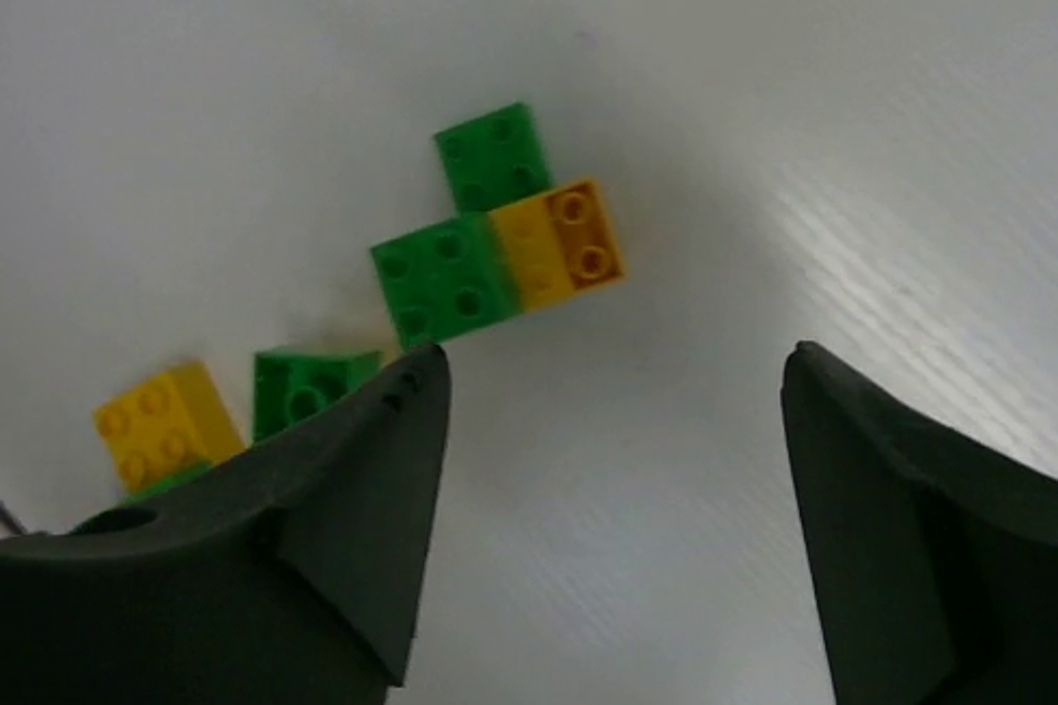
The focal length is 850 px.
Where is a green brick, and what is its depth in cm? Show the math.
Location: (494, 154)
Endpoints: (447, 174), (540, 144)
Size in the image = sqrt((540 - 447)**2 + (174 - 144)**2) = 98 px
Real size ~ 3.0 cm
Distance from the camera = focal length * real size / size in the image = 850 * 3.0 / 98 = 26.0 cm
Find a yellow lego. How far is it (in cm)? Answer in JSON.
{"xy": [169, 423], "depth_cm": 26.9}
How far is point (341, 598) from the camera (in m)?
0.091
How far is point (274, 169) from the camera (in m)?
0.282
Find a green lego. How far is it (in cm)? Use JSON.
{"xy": [298, 384], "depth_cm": 24.3}
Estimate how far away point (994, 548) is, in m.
0.066
